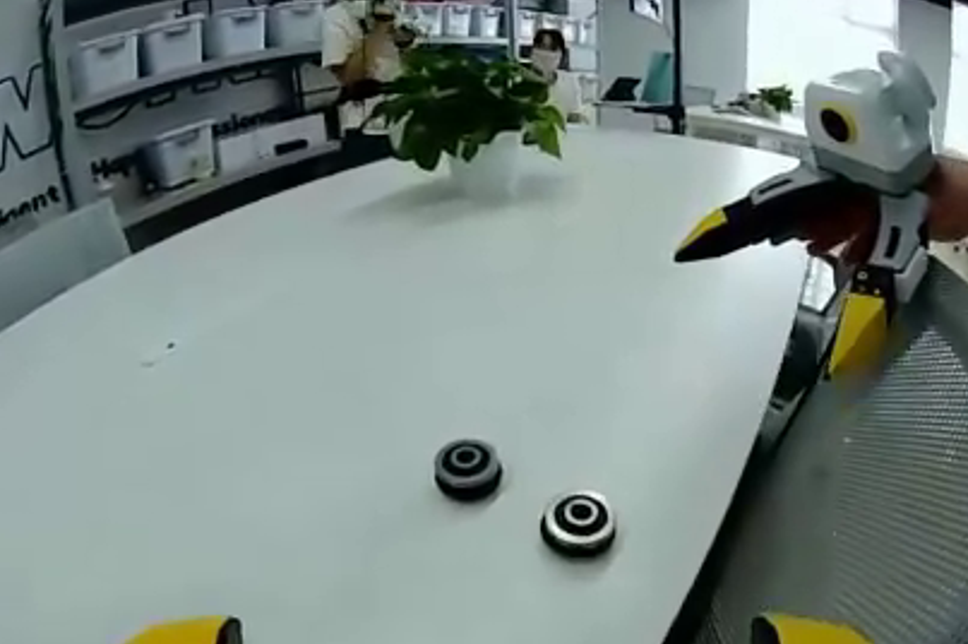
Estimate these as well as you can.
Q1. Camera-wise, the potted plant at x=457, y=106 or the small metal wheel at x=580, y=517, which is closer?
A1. the small metal wheel

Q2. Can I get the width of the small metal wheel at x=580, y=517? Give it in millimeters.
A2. 42 mm

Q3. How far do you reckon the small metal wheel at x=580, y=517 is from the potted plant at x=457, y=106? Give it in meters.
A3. 0.777 m

